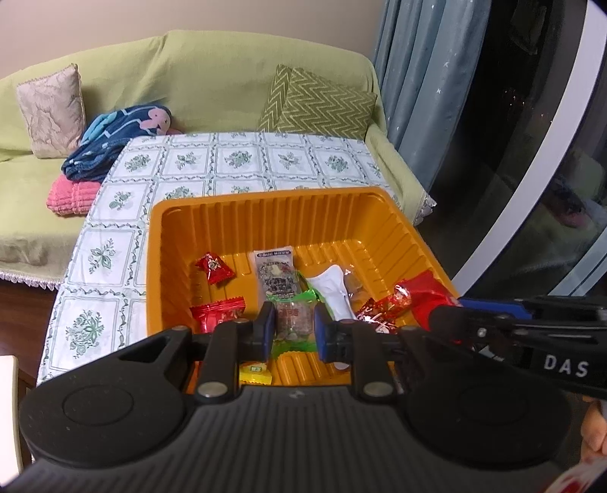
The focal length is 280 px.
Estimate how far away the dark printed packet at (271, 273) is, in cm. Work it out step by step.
Physical size ≈ 3.9 cm
Edge pixels: (257, 276), (295, 269)
Size in the image = √((295 - 257)² + (276 - 269)²) = 39 px
Distance from the camera = focal length · physical size / size in the image = 280 · 3.9 / 39 = 28.0 cm
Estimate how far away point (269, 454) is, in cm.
4.1
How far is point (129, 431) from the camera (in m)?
0.040
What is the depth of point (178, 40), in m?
0.850
